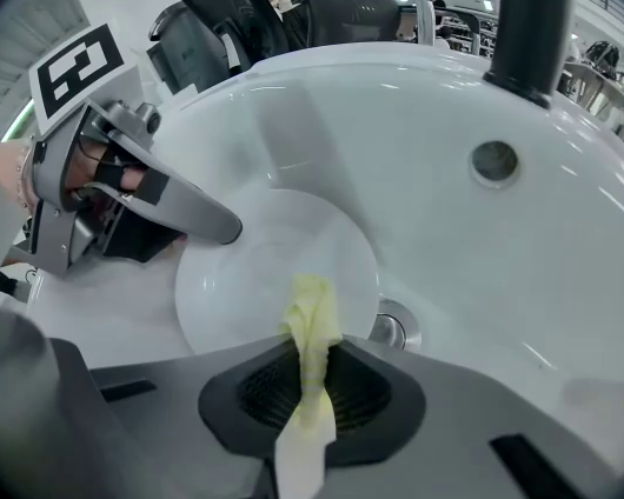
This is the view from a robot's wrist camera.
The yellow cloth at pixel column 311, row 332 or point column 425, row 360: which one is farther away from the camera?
the yellow cloth at pixel column 311, row 332

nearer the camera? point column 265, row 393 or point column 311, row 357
point column 265, row 393

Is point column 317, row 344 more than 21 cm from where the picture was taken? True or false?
false

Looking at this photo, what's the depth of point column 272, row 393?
7.3 cm

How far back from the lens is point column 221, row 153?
18.3 cm

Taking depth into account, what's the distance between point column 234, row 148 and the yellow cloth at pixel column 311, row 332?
21.2 cm

